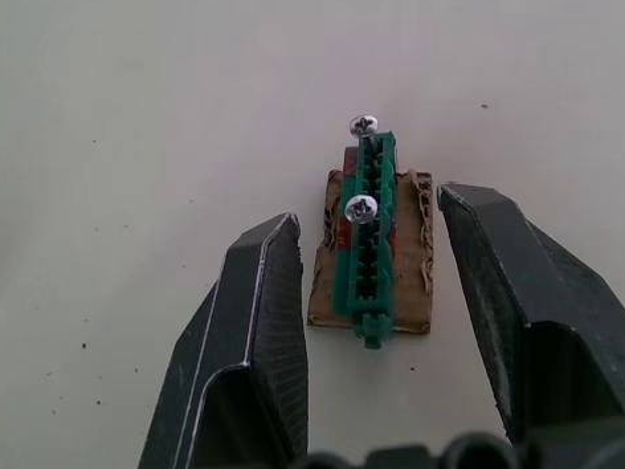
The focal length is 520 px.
camera distance: the spot at (339, 347) less than the spot at (298, 370)? No
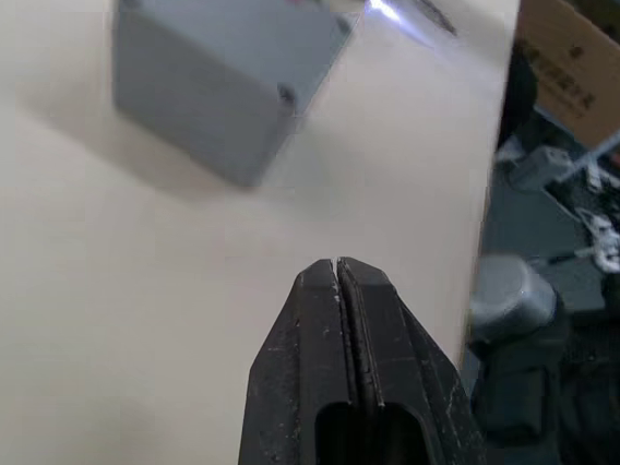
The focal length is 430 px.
camera distance: the spot at (140, 99) less than the spot at (323, 367)? No
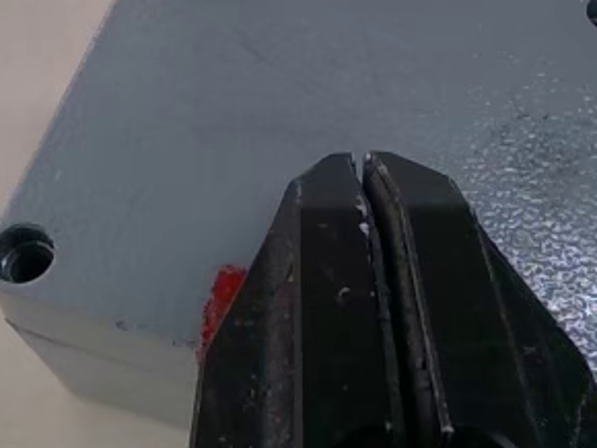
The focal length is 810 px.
camera distance: the spot at (587, 416) less than the lid near (346, 138)? Yes
